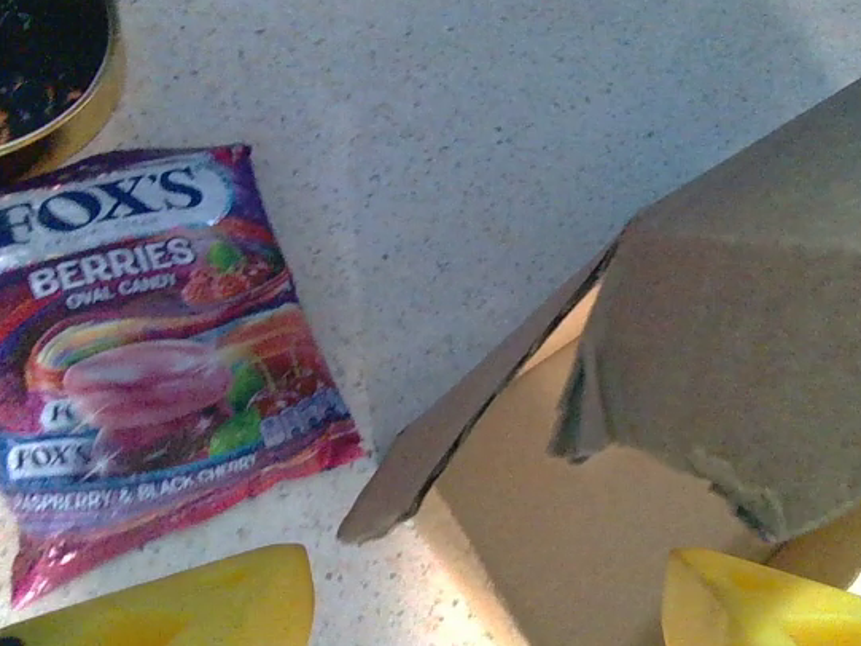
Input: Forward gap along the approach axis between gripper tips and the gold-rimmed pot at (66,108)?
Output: ~19.7 cm.
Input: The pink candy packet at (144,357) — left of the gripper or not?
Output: Yes.
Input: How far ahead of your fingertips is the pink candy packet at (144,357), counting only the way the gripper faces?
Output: ~12.3 cm.
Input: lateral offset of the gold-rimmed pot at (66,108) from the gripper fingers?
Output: Left by 17.2 cm.
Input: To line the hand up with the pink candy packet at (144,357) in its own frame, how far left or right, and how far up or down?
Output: Left by 12.1 cm; down by 2.6 cm.
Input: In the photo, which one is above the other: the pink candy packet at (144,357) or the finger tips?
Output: The pink candy packet at (144,357).
